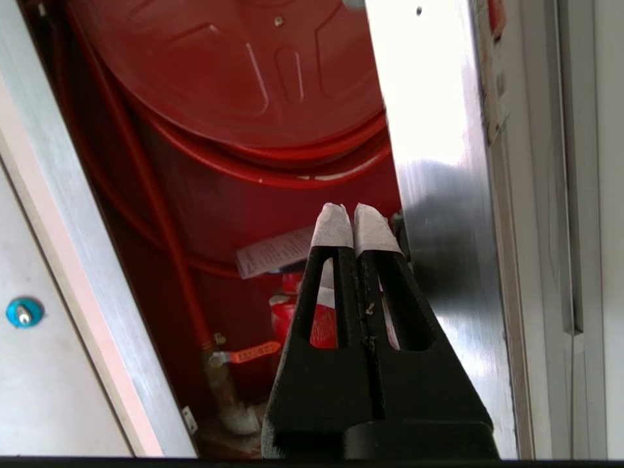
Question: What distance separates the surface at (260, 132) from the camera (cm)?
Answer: 51.7 cm

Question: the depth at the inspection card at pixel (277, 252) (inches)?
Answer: 23.6 in

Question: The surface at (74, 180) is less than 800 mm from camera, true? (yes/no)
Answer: Yes

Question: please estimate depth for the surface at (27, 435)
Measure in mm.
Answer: 712 mm

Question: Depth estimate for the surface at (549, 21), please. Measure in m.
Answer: 0.537 m

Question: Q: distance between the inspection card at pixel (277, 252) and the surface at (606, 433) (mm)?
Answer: 694 mm

